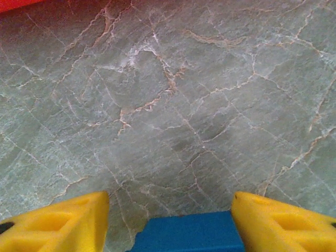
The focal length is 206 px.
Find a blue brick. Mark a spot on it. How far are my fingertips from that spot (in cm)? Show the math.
Where the fingertips would meet: at (170, 201), depth ≈ 9.3 cm
Blue brick: at (186, 235), depth ≈ 7.5 cm
Ahead = object depth − fingertip depth = 7.5 − 9.3 = -1.8 cm
Right of the fingertips ≈ 0.6 cm
Down from the fingertips ≈ 0.6 cm
Total distance = √(ahead² + right² + down²) = √((-1.8)² + 0.6² + 0.6²) = 2.0 cm
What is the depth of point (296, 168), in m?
0.091
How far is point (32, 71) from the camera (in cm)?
11.4
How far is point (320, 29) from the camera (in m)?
0.094
